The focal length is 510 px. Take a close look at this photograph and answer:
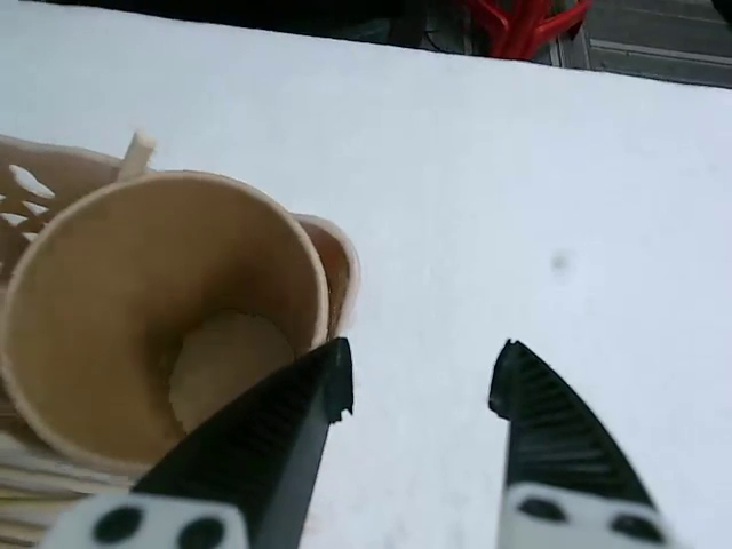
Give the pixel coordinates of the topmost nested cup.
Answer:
[159, 308]

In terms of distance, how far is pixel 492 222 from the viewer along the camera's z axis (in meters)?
0.329

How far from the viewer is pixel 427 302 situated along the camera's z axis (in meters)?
0.306

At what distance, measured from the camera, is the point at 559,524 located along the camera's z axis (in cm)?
7.4

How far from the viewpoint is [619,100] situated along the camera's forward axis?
375 millimetres

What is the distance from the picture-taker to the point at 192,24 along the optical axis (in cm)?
35.1

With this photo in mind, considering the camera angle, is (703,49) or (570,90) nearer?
(570,90)

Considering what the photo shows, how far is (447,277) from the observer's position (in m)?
0.313

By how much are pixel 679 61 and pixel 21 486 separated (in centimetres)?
153.2

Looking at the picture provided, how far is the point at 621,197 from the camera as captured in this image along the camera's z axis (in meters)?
0.348

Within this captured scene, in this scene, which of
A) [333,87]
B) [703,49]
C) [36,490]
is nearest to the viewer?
[36,490]

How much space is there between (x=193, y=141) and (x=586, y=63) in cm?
118.7

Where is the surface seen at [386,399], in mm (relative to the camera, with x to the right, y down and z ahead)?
(5, 69, 284)

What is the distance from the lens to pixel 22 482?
0.250 m

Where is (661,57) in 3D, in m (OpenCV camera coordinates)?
(0.709, -0.540, 1.283)

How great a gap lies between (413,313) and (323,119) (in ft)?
0.465

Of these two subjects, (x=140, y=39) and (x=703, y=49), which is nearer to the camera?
(x=140, y=39)

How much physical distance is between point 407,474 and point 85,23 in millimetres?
349
